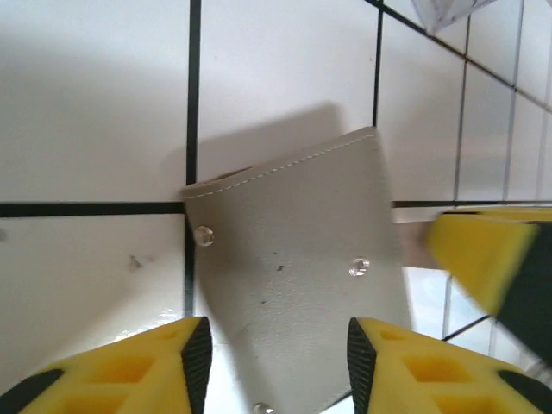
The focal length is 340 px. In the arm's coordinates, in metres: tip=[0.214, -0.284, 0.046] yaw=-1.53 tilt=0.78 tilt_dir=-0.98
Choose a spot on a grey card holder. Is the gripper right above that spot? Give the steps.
Grey card holder: at (299, 256)
Where the gripper would land: (226, 305)
Offset right in the image ≈ 0.023 m
Offset up in the image ≈ 0.015 m
Image right, in the arm's axes = (cos(yaw), sin(yaw)) = (cos(-1.53), sin(-1.53)) = (0.041, -0.999)
Image up, in the arm's axes = (-sin(yaw), cos(yaw)) = (0.999, 0.041)
Move = offset right × image right + offset up × image up = 0.023 × (0.041, -0.999) + 0.015 × (0.999, 0.041) = (0.016, -0.022) m
Goal = tip + move = (0.214, -0.284) + (0.016, -0.022) = (0.230, -0.306) m
Distance to move = √(0.016² + (-0.022)²) = 0.027 m
Lined up (within 0.02 m)? 0.027 ≥ 0.02, so no
